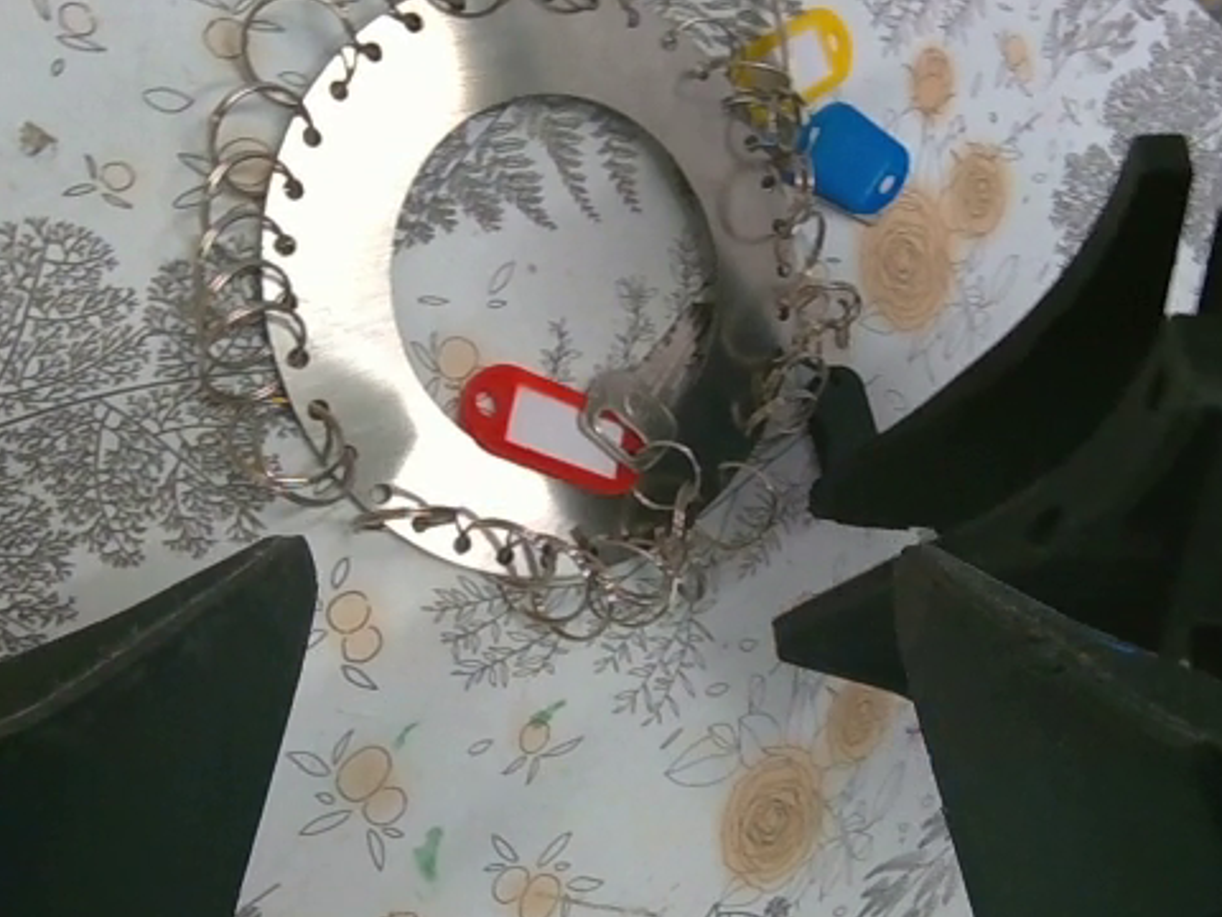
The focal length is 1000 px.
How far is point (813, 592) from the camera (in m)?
0.293
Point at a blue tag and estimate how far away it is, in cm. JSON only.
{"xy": [854, 159], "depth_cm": 27.0}
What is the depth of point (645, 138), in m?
0.251
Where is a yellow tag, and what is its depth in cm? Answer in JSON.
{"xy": [798, 52], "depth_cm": 27.8}
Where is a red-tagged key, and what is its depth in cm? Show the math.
Position in the image: (543, 426)
Endpoints: (536, 470), (569, 387)
Size in pixels = √((569 − 536)² + (470 − 387)²) = 89 px
Real size ≈ 2.2 cm
Depth = focal length × real size ÷ size in pixels = 1000 × 2.2 ÷ 89 = 24.7 cm
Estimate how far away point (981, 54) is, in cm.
32.0
